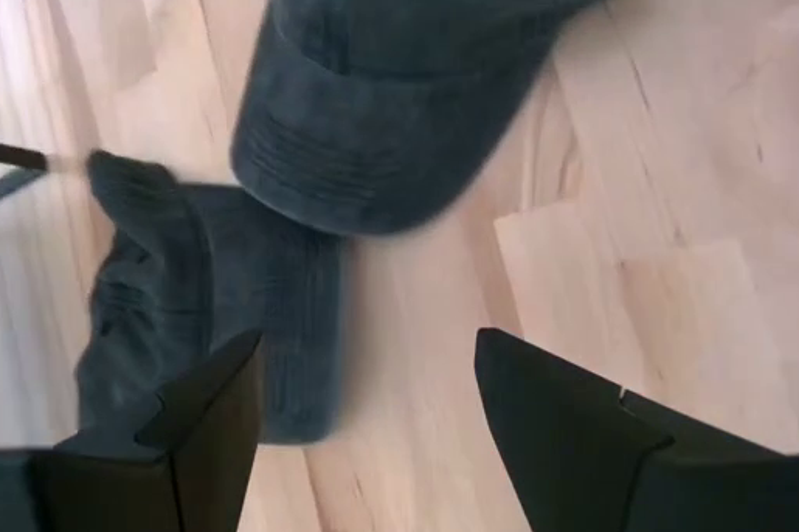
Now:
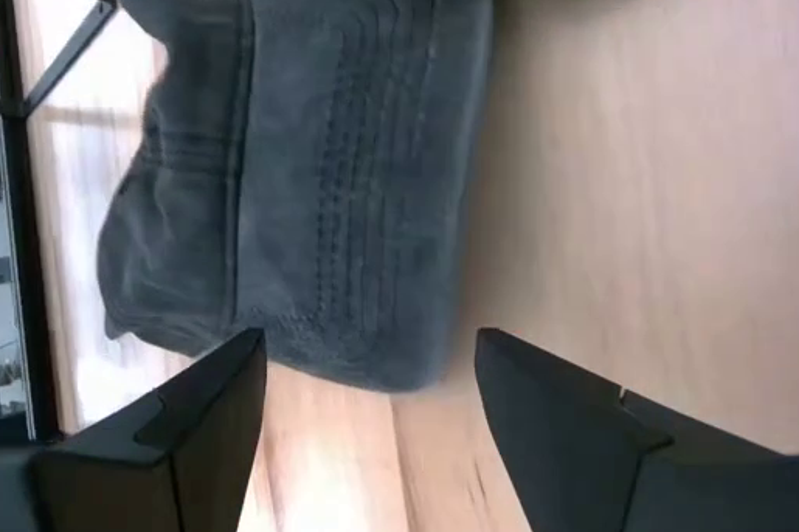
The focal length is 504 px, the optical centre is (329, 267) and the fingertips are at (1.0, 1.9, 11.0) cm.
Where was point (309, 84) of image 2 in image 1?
[250, 281]
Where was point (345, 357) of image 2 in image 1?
[280, 427]
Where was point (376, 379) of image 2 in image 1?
[297, 436]
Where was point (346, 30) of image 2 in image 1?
[269, 253]
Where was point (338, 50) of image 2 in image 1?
[266, 264]
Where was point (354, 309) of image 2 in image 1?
[286, 404]
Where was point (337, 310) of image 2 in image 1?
[276, 406]
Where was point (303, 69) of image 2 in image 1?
[245, 272]
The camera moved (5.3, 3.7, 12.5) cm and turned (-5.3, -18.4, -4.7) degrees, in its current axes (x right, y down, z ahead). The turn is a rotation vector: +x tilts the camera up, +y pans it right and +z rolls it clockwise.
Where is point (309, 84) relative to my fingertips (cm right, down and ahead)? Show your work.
In image 1: (250, 281)
Lens distortion: small
With the camera's turn undone = (250, 281) rotated by (5.3, 18.4, 4.7) degrees = (414, 234)
Parallax in y = 234 - 84 = 150 px
Pixels from centre = 234 - 267 = -33 px
Depth = (focal length * move down - pixels from centre * move ahead) / parallax = (504 * 3.7 - (-33) * 12.5) / 150 = (1864.8 - (-412.5)) / 150 = 2277.3 / 150 = 15.2 cm
Right of the camera = (x - centre x) * depth / focal length = (309 - 329) * 15.2 / 504 = -0.6 cm
Down from the camera = (y - centre y) * depth / focal length = (84 - 267) * 15.2 / 504 = -5.5 cm
From the fingertips = (right, down, depth) - fingertips = (-0.6, -5.5, 15.2) - (1.0, 1.9, 11.0) = (-1.6, -7.4, 4.2) cm
Is that point where the fingertips would close? no
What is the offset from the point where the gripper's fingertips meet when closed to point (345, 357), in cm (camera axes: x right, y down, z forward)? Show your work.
In image 1: (280, 427)
Lens distortion: small
With the camera's turn undone = (280, 427) rotated by (5.3, 18.4, 4.7) degrees = (432, 381)
Parallax in x = 432 - 345 = 87 px
Pixels from centre = 432 - 329 = 103 px
Depth = (focal length * move right - pixels from centre * move ahead) / parallax = (504 * 5.3 - 103 * 12.5) / 87 = (2671.2 - 1287.5) / 87 = 1383.7 / 87 = 15.9 cm
Right of the camera = (x - centre x) * depth / focal length = (345 - 329) * 15.9 / 504 = 0.5 cm
Down from the camera = (y - centre y) * depth / focal length = (357 - 267) * 15.9 / 504 = 2.8 cm
From the fingertips = (right, down, depth) - fingertips = (0.5, 2.8, 15.9) - (1.0, 1.9, 11.0) = (-0.5, 0.9, 4.9) cm
Is that point where the fingertips would close? no
